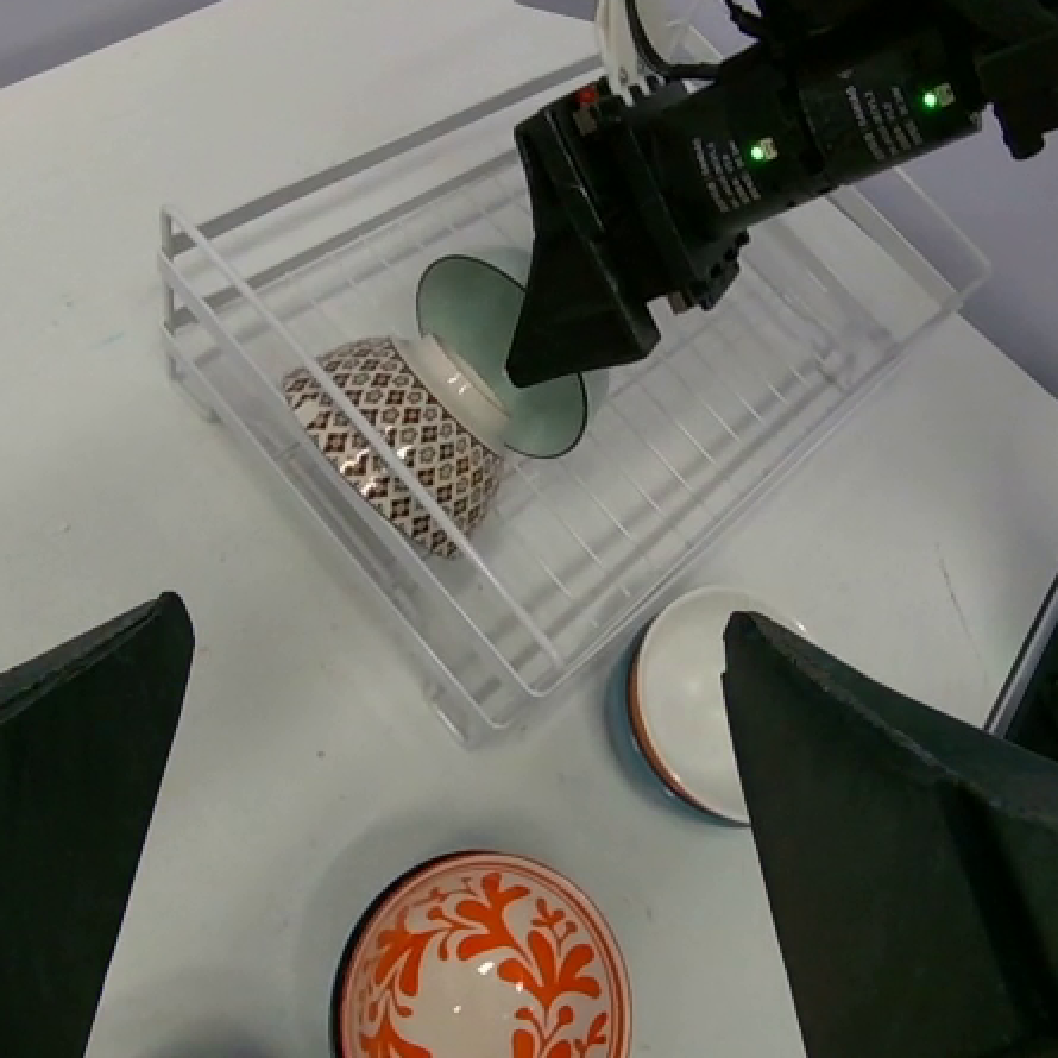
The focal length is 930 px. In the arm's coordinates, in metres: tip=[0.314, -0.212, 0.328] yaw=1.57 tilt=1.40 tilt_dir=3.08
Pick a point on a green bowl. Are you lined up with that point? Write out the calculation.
Green bowl: pixel (471, 296)
Spot straight below the gripper: (273, 884)
Error right in the image: about 0.048 m
Error up in the image: about 0.234 m
Image right, in the arm's axes = (cos(yaw), sin(yaw)) = (cos(1.57), sin(1.57)) = (0.001, 1.000)
Image up, in the arm's axes = (-sin(yaw), cos(yaw)) = (-1.000, 0.001)
Move = error right * image right + error up * image up = 0.048 * (0.001, 1.000) + 0.234 * (-1.000, 0.001) = (-0.234, 0.048) m
Target = tip + move = (0.314, -0.212) + (-0.234, 0.048) = (0.080, -0.164) m
Distance to move = sqrt((-0.234)^2 + 0.048^2) = 0.239 m
Lined up (within 0.02 m)? 0.239 >= 0.02, so no
